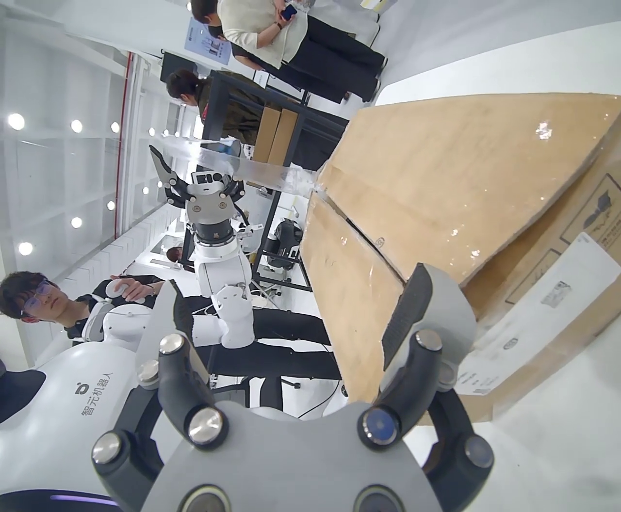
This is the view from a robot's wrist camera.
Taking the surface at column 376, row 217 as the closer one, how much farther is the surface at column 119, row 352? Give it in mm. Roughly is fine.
212
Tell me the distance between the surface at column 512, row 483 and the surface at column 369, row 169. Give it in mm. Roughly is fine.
337
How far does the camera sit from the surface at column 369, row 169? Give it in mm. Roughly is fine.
252
